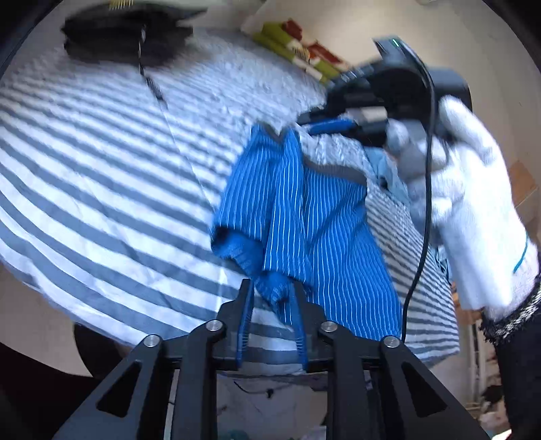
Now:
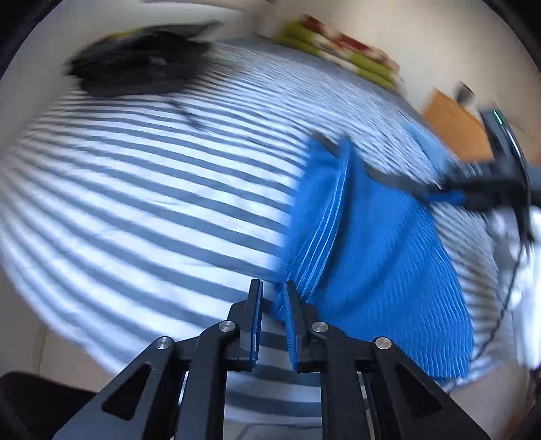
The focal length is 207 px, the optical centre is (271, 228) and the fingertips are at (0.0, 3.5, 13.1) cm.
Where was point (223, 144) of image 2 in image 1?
[179, 117]
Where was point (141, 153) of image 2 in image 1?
[109, 112]
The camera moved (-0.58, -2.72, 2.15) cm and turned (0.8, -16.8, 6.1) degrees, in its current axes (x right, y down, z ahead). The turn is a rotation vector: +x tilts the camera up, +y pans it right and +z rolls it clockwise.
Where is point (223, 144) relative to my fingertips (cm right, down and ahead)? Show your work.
Match in image 1: (179, 117)
Lens distortion: too large to triangulate
Estimated depth ≈ 18.7 cm
Right of the camera ≈ -4.7 cm
Down from the camera ≈ -8.3 cm
From the fingertips = (right, down, depth) - fingertips = (-4.7, -8.3, 18.7) - (0.0, 3.5, 13.1) = (-4.7, -11.8, 5.6) cm
Would the fingertips close on that exact spot? no
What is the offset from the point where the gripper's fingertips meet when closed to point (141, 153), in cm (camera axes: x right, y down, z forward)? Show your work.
Match in image 1: (109, 112)
Lens distortion: too large to triangulate
Estimated depth ≈ 15.3 cm
Right of the camera ≈ -11.9 cm
Down from the camera ≈ -6.9 cm
From the fingertips = (right, down, depth) - fingertips = (-11.9, -6.9, 15.3) - (0.0, 3.5, 13.1) = (-11.9, -10.4, 2.2) cm
Would the fingertips close on that exact spot? no
